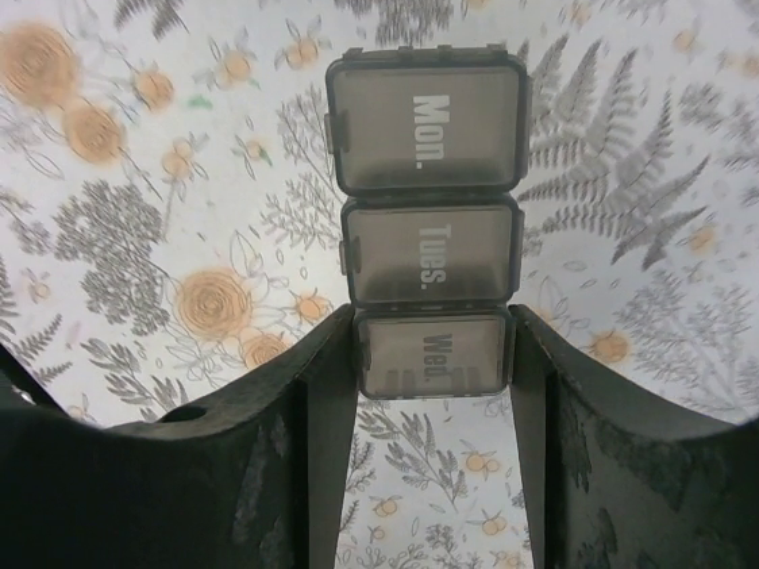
Tell me the distance from the camera to the grey weekly pill organizer at [427, 123]. I need it in inches.
4.1 inches
How much jaw opening does the grey weekly pill organizer at [427, 123] require in inches?
1.5 inches
